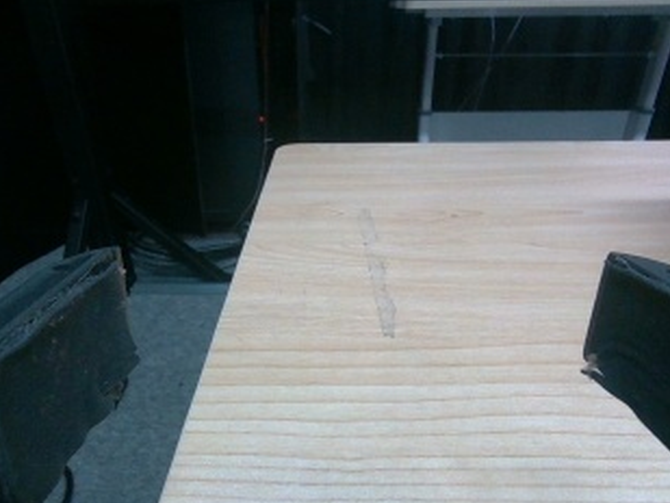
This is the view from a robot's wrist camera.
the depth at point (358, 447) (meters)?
about 0.158m
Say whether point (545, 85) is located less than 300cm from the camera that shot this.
yes
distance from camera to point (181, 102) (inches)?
about 48.1in
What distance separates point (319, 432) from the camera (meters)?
about 0.163m
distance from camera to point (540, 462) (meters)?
about 0.153m
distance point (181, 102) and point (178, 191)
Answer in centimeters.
about 25.5cm
